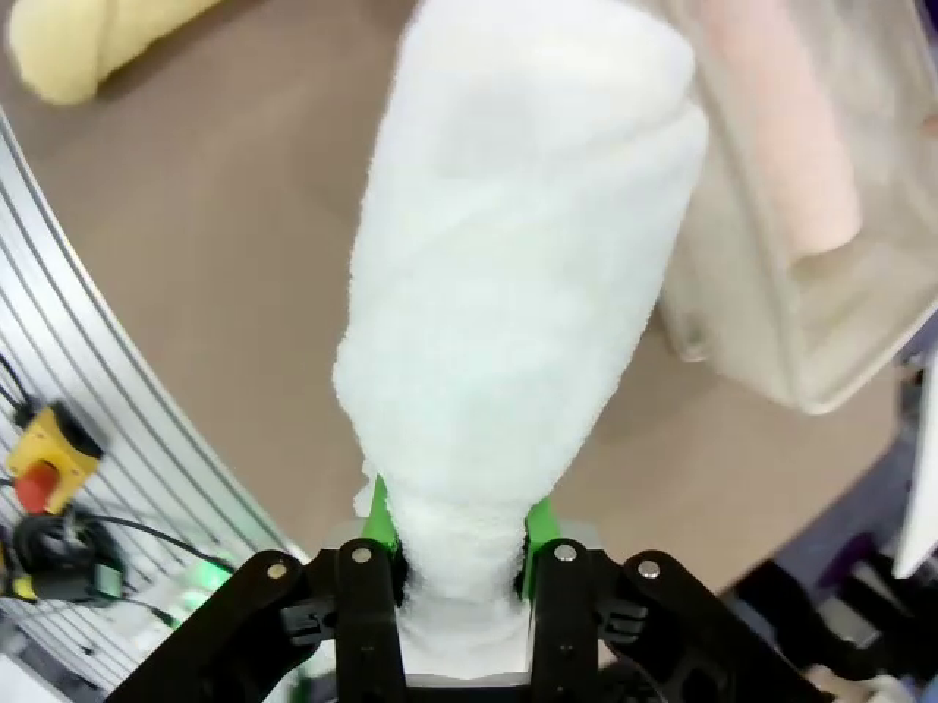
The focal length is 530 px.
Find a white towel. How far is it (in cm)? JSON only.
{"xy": [513, 293], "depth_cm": 10.2}
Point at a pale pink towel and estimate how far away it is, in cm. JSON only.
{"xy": [777, 132], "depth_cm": 27.0}
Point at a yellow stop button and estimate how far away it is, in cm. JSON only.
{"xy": [44, 462], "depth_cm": 37.1}
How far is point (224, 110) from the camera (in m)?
0.257
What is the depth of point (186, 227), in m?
0.274
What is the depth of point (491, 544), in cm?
11.6
